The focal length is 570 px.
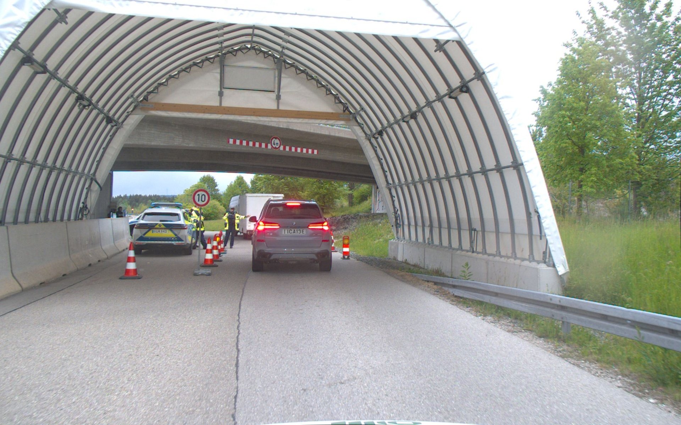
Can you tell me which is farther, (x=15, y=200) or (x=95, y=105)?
(x=95, y=105)

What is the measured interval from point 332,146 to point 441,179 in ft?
67.9

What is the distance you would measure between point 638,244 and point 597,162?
9500 mm

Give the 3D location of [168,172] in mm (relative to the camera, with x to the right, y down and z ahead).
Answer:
(-12493, -2470, 40287)

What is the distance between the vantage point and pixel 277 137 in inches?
1294

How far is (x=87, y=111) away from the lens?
14.6 metres

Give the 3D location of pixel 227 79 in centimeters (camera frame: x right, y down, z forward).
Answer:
(-395, -413, 1907)

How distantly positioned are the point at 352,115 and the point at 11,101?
37.4 feet

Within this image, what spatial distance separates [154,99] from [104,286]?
9033 mm

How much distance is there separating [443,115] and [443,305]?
5490mm

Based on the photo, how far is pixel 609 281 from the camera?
9409 millimetres

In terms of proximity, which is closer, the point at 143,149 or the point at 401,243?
the point at 401,243

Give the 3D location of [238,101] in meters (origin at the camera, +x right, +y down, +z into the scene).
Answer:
(-3.59, -3.43, 19.18)

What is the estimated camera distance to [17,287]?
397 inches

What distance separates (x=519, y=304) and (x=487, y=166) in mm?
4617

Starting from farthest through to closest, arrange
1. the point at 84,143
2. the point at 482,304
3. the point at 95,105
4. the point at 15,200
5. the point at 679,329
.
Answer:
the point at 84,143 > the point at 95,105 > the point at 15,200 > the point at 482,304 > the point at 679,329

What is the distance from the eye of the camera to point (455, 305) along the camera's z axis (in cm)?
940

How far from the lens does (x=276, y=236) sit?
13409 mm

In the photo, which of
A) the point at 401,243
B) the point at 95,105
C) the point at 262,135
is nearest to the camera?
the point at 95,105

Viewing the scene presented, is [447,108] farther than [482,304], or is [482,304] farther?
[447,108]

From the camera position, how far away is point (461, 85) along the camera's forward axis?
11887 millimetres

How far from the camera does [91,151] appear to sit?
55.0 ft

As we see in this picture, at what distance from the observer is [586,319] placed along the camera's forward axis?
6641 millimetres
